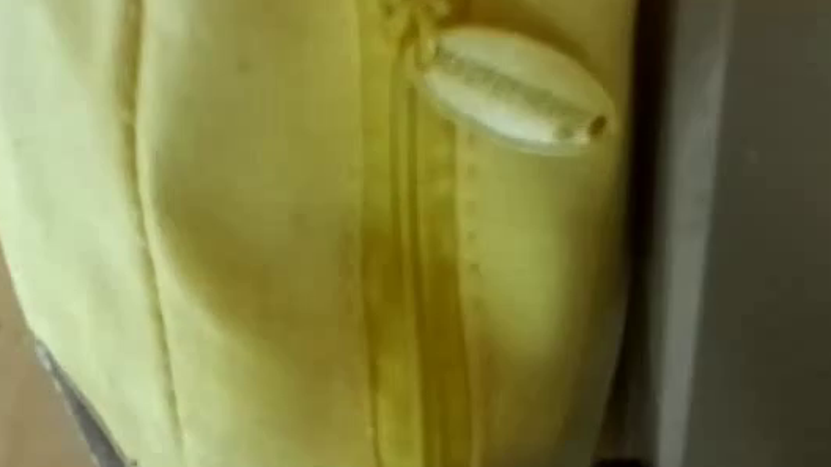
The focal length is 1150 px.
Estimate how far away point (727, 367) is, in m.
0.142
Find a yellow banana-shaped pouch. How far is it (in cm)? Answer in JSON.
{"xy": [271, 220], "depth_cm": 13.4}
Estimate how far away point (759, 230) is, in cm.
13.6
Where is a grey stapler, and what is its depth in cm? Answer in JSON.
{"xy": [794, 285], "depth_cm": 13.8}
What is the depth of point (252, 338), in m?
0.142
